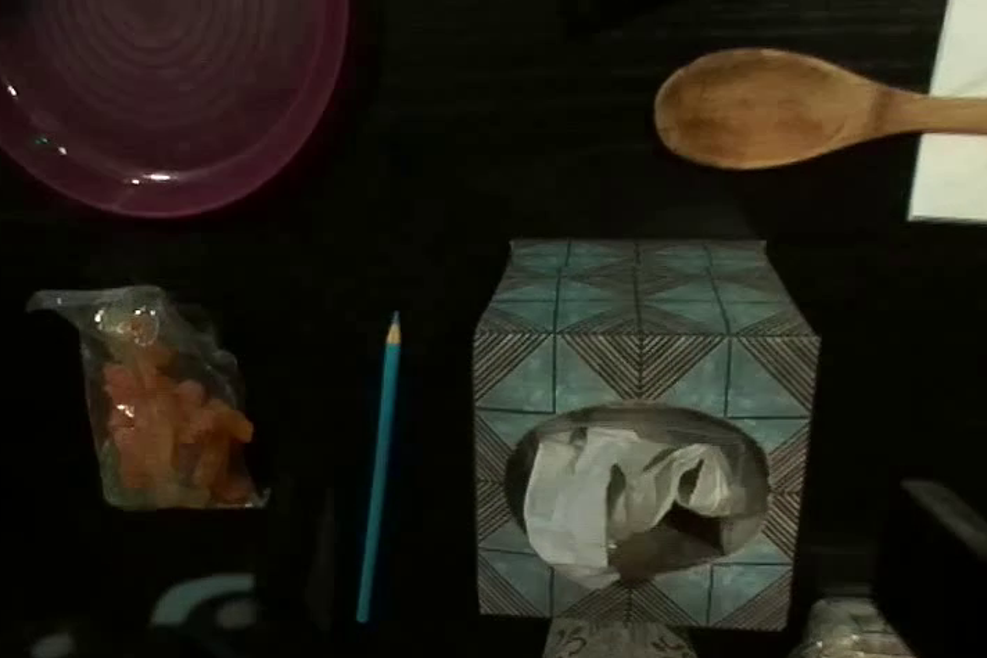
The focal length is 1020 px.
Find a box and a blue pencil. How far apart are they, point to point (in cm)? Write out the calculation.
Box: at (618, 322), depth ≈ 33.6 cm
Blue pencil: at (391, 349), depth ≈ 48.2 cm
Difference in the image plane ≈ 7.7 cm
Depth difference = 48.2 - 33.6 = 14.6 cm
Total distance = sqrt(difference in the image plane^2 + depth difference^2) = sqrt(7.7^2 + 14.6^2) = 16.5 cm
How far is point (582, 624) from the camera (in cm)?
45.6
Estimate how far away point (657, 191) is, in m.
0.435
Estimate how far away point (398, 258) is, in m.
0.467
